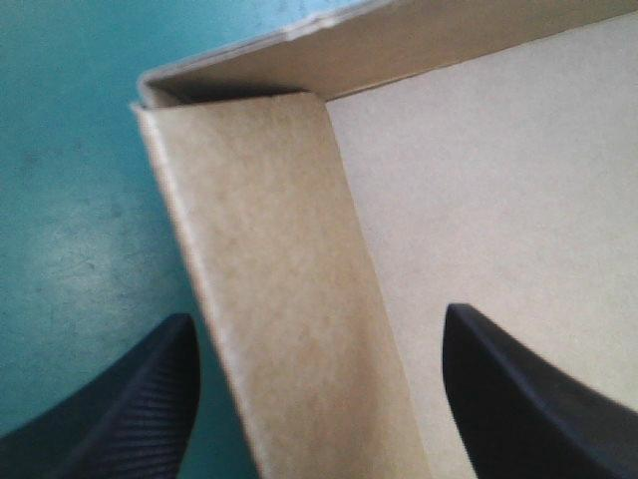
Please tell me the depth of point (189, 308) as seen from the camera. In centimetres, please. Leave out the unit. 18.6
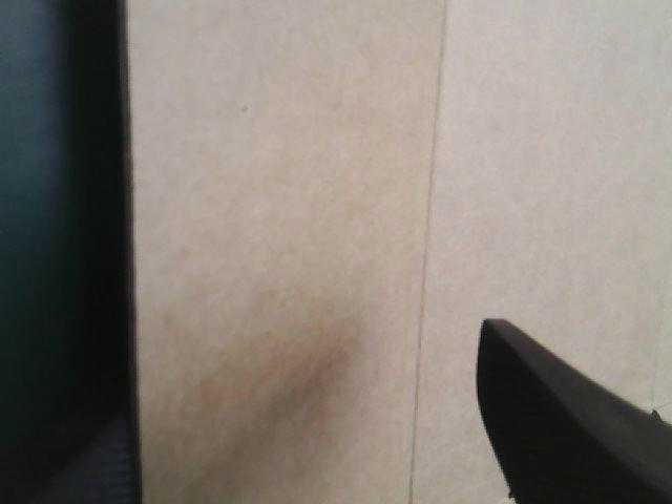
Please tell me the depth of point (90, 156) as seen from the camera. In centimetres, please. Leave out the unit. 9.9
